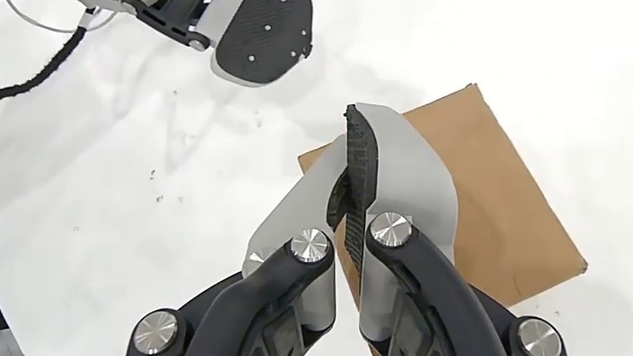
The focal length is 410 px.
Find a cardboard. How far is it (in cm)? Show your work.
Position in the image: (513, 247)
Edge pixels: (423, 106), (538, 292)
Apparent span = √((538 − 423)² + (292 − 106)²) = 219 px
Real span ≈ 8.0 cm
Depth = focal length × real span / apparent span = 410 × 8.0 / 219 = 15.0 cm
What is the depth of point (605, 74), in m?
0.23
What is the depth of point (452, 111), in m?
0.17
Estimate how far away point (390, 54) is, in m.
0.28
